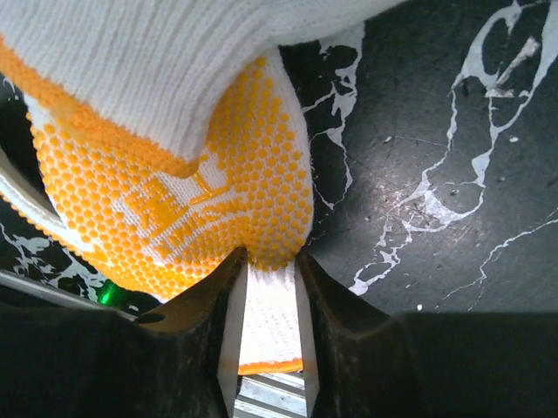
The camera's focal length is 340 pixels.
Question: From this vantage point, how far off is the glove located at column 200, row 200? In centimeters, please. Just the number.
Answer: 12.9

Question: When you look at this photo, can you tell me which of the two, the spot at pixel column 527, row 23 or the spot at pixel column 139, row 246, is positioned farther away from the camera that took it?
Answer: spot at pixel column 139, row 246

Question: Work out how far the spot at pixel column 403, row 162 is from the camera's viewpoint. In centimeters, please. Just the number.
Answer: 12.1

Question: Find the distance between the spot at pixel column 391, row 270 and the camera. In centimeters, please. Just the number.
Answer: 14.8

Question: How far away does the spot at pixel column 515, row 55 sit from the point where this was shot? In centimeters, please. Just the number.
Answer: 9.8

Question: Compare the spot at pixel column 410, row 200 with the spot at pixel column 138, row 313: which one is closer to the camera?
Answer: spot at pixel column 410, row 200

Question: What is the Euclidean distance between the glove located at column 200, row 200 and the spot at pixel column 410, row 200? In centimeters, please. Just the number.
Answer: 7.9

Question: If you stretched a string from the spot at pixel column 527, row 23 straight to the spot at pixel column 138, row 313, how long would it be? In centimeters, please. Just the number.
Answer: 20.7

